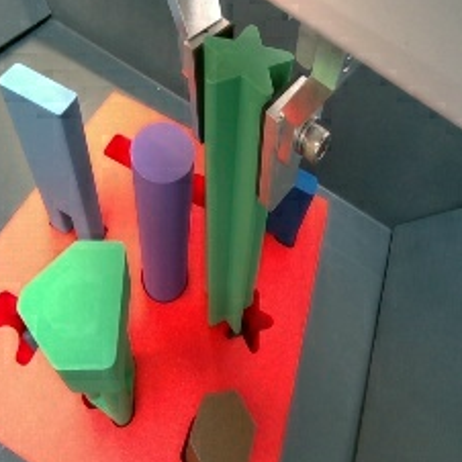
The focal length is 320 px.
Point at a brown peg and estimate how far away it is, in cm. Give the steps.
Location: (221, 438)
Edges: (189, 434), (252, 434)
Span in the image = 252 − 189 = 63 px
True span ≈ 3.1 cm
Distance = focal length × true span ÷ span in the image = 320 × 3.1 ÷ 63 = 15.7 cm
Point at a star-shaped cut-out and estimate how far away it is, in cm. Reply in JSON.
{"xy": [254, 326], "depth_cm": 23.5}
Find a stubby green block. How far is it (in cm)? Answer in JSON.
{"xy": [84, 313], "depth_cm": 11.9}
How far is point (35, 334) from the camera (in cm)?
11.3
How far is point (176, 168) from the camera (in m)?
0.16
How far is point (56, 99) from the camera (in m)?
0.17
